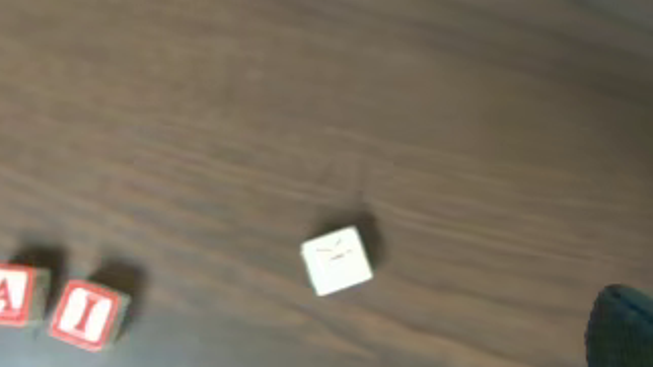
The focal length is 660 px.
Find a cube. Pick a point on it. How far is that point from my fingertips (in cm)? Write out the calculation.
Where the fingertips would meet: pixel (255, 339), depth ≈ 9.5 cm
Cube: pixel (90, 311), depth ≈ 35.9 cm
Ahead = object depth - fingertip depth = 35.9 - 9.5 = 26.4 cm
Right of the fingertips ≈ -9.1 cm
Down from the fingertips ≈ 8.2 cm
Total distance = √(ahead² + right² + down²) = √(26.4² + (-9.1)² + 8.2²) = 29.1 cm
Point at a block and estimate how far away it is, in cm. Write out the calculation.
Location: (333, 254)
Edge pixels: (309, 270), (363, 251)
Apparent span = √((363 - 309)² + (270 - 251)²) = 57 px
Physical span ≈ 3.1 cm
Depth = focal length · physical span / apparent span = 660 · 3.1 / 57 = 35.9 cm
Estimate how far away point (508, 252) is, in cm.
39.1
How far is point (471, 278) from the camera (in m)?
0.387
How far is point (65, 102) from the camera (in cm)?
42.6
